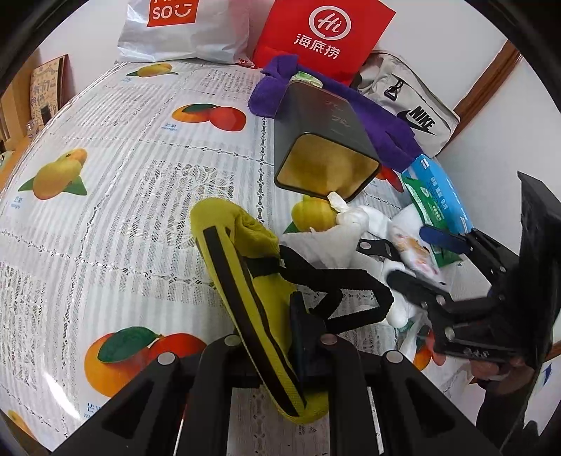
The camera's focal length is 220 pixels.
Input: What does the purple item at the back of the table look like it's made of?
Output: It looks like it's made of fabric.
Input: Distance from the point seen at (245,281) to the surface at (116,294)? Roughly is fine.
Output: 9 cm
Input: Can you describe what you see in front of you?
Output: I see a table covered with a light cloth printed with colorful fruit. A yellow cloth item with black straps lies close to my dark gripper, and a cluttered pile of white and colorful items sits to its right. Farther back are a dark box-like object with a shiny gold-colored end, some purple fabric, and red and white bags.
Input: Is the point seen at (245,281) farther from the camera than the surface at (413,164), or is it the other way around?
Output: the surface at (413,164)
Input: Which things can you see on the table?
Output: I can see a yellow cloth item with black straps, a dark box-like object with a shiny end, purple fabric, a red bag, white bags with printing, and a pile of mixed white and colorful items.
